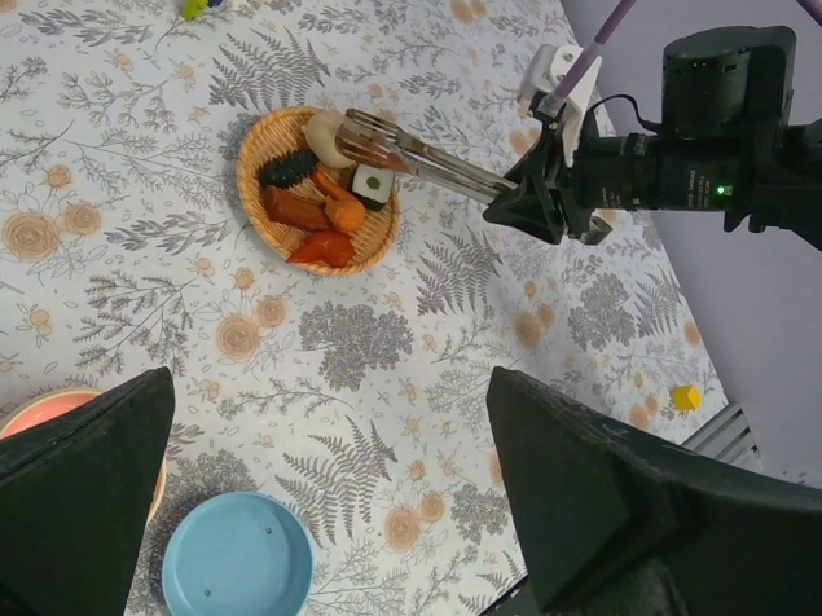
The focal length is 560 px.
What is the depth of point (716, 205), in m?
0.39
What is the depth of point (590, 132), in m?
0.44
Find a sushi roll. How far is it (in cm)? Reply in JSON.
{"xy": [285, 170], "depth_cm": 52.2}
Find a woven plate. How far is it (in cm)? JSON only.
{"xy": [273, 137], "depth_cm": 54.1}
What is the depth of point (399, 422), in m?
0.56
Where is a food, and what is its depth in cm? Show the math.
Pixel: (297, 211)
Edge pixels: (263, 199), (332, 225)
Span in the image = √((332 − 263)² + (225 − 199)²) = 74 px
Physical span ≈ 7.2 cm
Distance from the camera = focal length × physical span / span in the image = 560 × 7.2 / 74 = 54.5 cm
